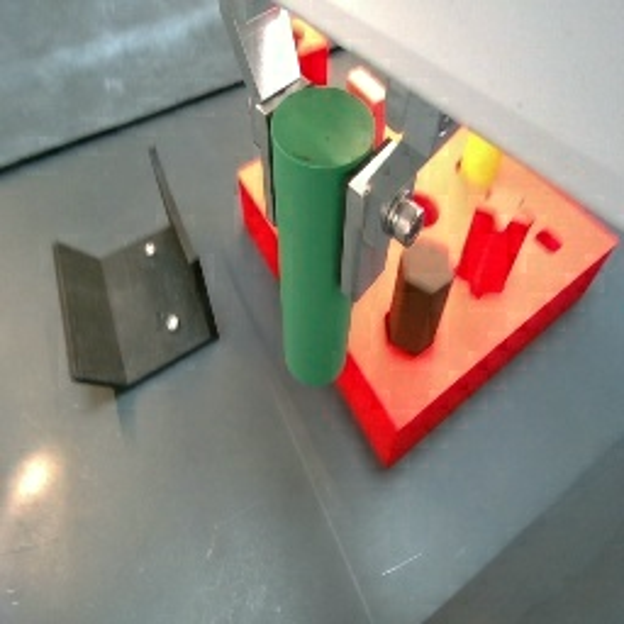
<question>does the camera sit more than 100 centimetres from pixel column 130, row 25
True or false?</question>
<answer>false</answer>
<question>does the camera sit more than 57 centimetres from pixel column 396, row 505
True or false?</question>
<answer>false</answer>
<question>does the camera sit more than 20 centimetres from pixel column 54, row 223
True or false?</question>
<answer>true</answer>
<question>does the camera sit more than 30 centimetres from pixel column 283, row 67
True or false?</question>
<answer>false</answer>
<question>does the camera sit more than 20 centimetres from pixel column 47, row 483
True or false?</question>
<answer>true</answer>
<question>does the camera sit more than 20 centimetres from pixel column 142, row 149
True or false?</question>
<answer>true</answer>
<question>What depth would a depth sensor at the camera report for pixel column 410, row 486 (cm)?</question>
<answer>26.3 centimetres</answer>
